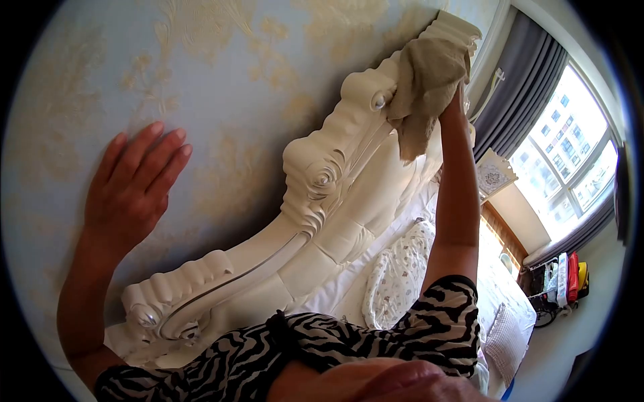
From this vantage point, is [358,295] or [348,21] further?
[358,295]

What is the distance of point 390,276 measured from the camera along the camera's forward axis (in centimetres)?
99.7

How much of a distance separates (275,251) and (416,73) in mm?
382

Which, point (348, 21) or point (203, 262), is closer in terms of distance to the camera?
point (348, 21)

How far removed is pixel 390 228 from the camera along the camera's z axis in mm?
1308

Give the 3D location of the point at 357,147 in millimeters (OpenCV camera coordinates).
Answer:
(65, -72, 306)

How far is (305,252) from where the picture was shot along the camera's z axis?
0.426m

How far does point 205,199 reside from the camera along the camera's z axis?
0.271 m

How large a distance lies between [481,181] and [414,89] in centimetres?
213.6

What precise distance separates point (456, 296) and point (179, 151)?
0.377 meters

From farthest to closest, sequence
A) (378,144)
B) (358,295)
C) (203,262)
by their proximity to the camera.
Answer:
(358,295), (378,144), (203,262)

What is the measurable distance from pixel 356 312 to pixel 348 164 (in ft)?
3.106

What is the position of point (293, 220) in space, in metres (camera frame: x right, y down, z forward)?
(-0.038, 0.045, 0.356)

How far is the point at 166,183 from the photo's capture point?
0.170 metres

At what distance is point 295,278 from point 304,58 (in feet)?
1.435

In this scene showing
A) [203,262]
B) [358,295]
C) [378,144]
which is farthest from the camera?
[358,295]

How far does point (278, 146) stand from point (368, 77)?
0.173 meters

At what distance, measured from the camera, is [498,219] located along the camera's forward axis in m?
2.204

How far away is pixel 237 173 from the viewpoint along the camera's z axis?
0.287m

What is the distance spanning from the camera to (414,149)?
348mm

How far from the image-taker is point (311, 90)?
0.863 ft

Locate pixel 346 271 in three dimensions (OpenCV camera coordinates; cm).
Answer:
(16.8, 41.8, 106.6)
